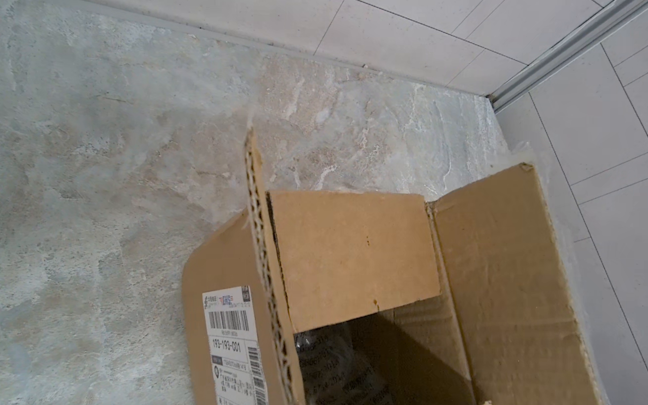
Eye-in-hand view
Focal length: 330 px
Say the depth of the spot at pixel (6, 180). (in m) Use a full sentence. The camera is separated from the spot at pixel (6, 180) by 0.246 m.
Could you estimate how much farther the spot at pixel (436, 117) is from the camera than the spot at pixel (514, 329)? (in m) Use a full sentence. The distance from the camera to the spot at pixel (436, 117) exceeds that to the spot at pixel (514, 329) by 0.421 m.
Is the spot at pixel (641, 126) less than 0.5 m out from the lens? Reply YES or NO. NO
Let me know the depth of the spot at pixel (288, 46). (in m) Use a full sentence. The distance from the camera to the spot at pixel (288, 46) comes out to 0.503 m.
